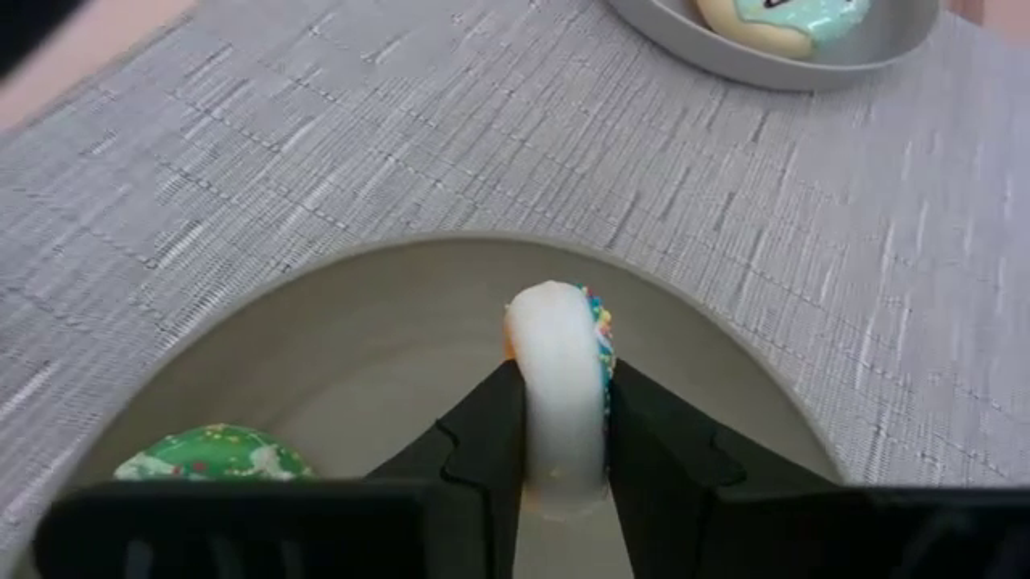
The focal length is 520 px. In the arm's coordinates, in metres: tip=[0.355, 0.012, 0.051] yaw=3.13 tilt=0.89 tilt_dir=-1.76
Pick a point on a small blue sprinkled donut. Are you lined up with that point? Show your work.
Small blue sprinkled donut: at (557, 378)
Going straight down, the gripper lands at: (567, 386)
Offset right in the picture ~ -0.007 m
Offset up in the picture ~ -0.006 m
Picture right, in the arm's axes = (cos(yaw), sin(yaw)) = (cos(3.13), sin(3.13)) = (-1.000, 0.012)
Picture up, in the arm's axes = (-sin(yaw), cos(yaw)) = (-0.012, -1.000)
Move = offset right * picture right + offset up * picture up = -0.007 * (-1.000, 0.012) + (-0.006) * (-0.012, -1.000) = (0.007, 0.006) m
Goal = tip + move = (0.355, 0.012) + (0.007, 0.006) = (0.362, 0.018) m
Length of the move = sqrt(0.007**2 + 0.006**2) = 0.009 m
Lined up (within 0.02 m)? 0.009 < 0.02, so yes
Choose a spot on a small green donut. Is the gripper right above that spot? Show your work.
Small green donut: at (216, 454)
Going straight down, the gripper lands at: (567, 386)
Offset right in the picture ~ -0.074 m
Offset up in the picture ~ -0.011 m
Picture right, in the arm's axes = (cos(yaw), sin(yaw)) = (cos(3.13), sin(3.13)) = (-1.000, 0.012)
Picture up, in the arm's axes = (-sin(yaw), cos(yaw)) = (-0.012, -1.000)
Move = offset right * picture right + offset up * picture up = -0.074 * (-1.000, 0.012) + (-0.011) * (-0.012, -1.000) = (0.074, 0.010) m
Goal = tip + move = (0.355, 0.012) + (0.074, 0.010) = (0.429, 0.022) m
Length of the move = sqrt(0.074**2 + 0.010**2) = 0.075 m
Lined up (within 0.02 m)? 0.075 >= 0.02, so no
